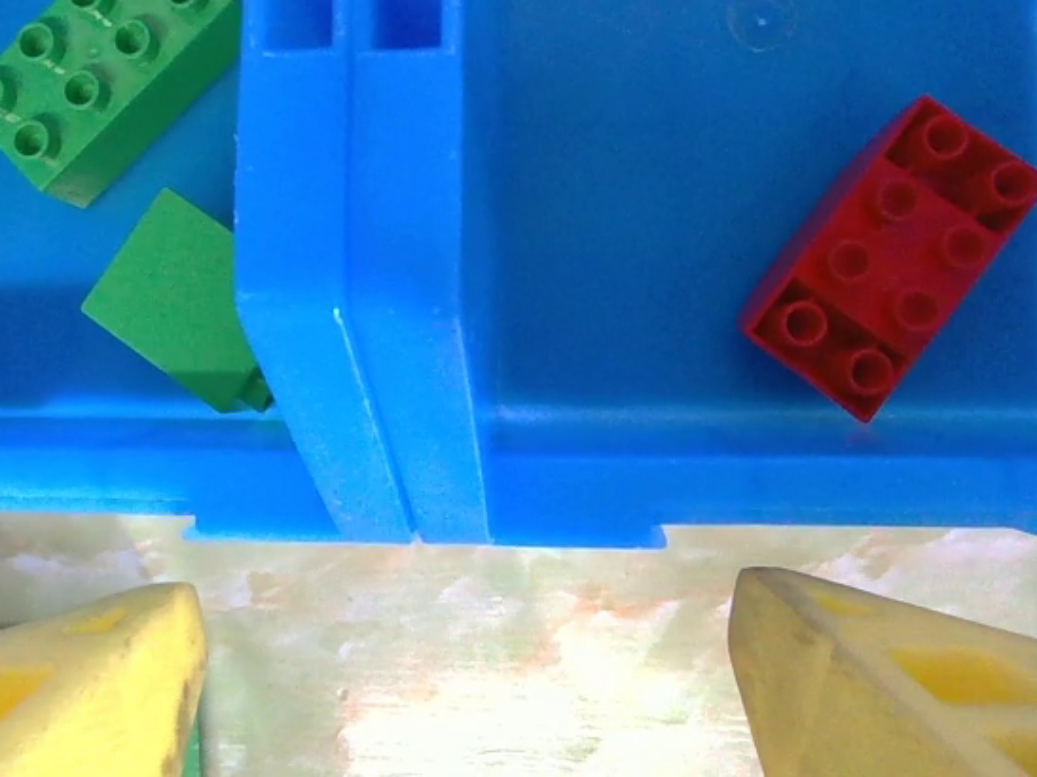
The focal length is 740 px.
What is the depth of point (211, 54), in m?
0.18
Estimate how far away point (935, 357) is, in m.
0.17
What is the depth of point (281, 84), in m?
0.07
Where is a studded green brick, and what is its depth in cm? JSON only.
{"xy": [97, 59], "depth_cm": 17.0}
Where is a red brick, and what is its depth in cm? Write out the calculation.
Position in the image: (891, 256)
Edge pixels: (799, 374), (981, 133)
Size in the image = sqrt((981 - 799)^2 + (374 - 133)^2) = 302 px
Actual size: about 6.5 cm
Distance from the camera = focal length * actual size / size in the image = 740 * 6.5 / 302 = 15.9 cm
